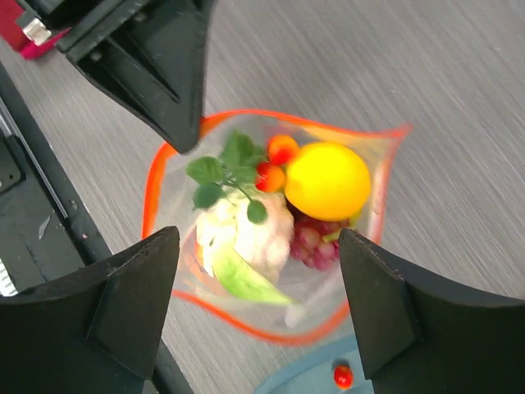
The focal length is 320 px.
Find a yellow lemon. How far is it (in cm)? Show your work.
Location: (329, 185)
Endpoints: (295, 157), (362, 207)
Span in the image = sqrt((362 - 295)**2 + (207 - 157)**2) = 84 px
Real span ~ 7.0 cm
Distance = focal length * real span / span in the image = 320 * 7.0 / 84 = 26.7 cm
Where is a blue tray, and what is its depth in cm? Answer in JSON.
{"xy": [308, 375], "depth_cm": 40.9}
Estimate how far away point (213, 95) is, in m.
0.439
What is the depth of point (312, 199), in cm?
26.1
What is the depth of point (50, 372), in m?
0.065
